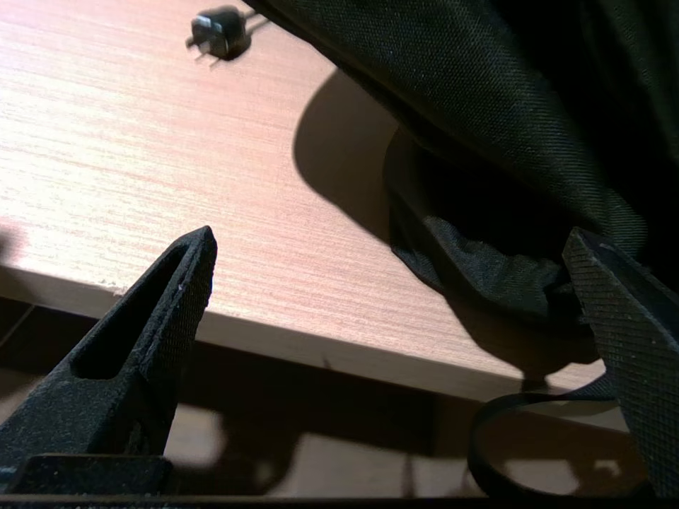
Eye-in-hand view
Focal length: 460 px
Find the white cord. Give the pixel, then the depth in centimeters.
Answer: Can't see any white cord.
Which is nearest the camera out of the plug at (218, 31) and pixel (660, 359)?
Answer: pixel (660, 359)
